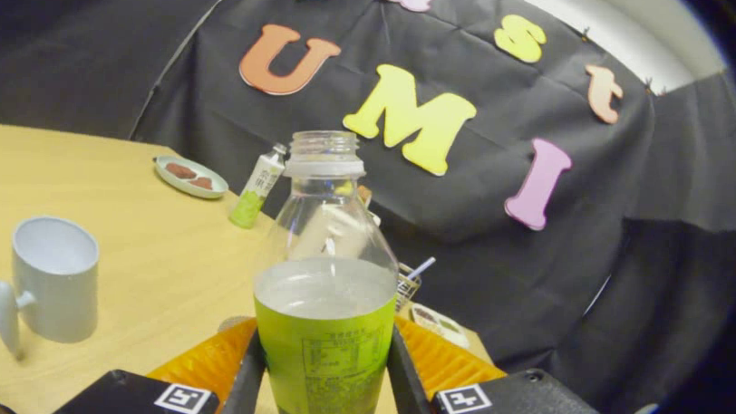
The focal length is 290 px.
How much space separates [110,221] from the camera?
31.0cm

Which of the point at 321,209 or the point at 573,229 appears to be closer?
the point at 321,209

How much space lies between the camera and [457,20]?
78.7cm

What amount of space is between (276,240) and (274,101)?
85.6 centimetres

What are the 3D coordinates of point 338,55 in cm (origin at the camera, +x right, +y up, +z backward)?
(-7.8, 55.6, -81.3)

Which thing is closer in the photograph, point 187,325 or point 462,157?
point 187,325

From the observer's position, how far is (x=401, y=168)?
0.81 meters

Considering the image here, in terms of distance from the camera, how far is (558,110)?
76.7cm

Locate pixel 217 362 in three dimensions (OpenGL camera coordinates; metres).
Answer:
(-0.054, -0.069, -0.084)

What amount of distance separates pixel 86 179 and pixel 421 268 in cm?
69.1

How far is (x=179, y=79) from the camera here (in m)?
0.84

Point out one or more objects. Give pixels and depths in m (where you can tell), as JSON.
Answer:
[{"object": "white cup", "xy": [53, 291]}, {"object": "small green-and-white bottle", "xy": [257, 187], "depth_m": 0.566}, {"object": "clear bottle", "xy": [325, 305]}, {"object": "wooden table", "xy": [149, 260], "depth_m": 0.305}, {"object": "straw", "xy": [426, 264], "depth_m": 0.571}, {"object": "small plate", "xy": [189, 177]}]

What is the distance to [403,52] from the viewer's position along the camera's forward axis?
805 mm

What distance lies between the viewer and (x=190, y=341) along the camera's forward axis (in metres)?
0.23

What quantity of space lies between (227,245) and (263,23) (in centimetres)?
94.4

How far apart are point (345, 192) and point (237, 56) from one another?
1.04m

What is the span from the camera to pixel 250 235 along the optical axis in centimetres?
61.6

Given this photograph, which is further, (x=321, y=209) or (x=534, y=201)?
(x=534, y=201)
